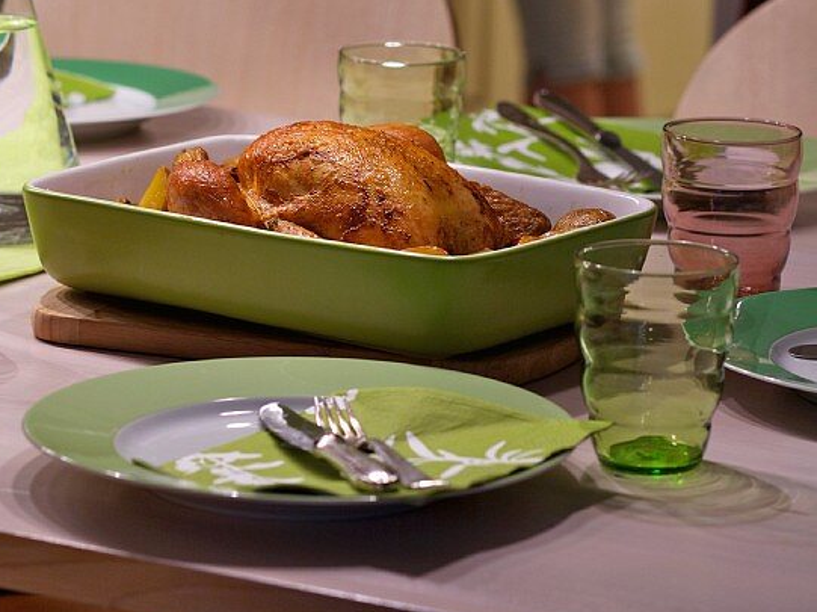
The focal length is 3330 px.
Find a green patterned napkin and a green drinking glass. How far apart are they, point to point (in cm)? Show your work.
Green patterned napkin: at (406, 429), depth ≈ 160.3 cm
Green drinking glass: at (654, 348), depth ≈ 162.2 cm
Gap across the image ≈ 12.7 cm
Depth gap = 162.2 - 160.3 = 1.9 cm
Distance = √(gap across the image² + depth gap²) = √(12.7² + 1.9²) = 12.8 cm
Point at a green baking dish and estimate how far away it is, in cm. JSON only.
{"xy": [314, 266], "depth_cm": 174.3}
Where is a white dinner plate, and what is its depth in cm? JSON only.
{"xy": [228, 411], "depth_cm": 166.0}
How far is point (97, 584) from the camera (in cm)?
151.7
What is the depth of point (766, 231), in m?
1.90
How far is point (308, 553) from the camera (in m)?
1.52
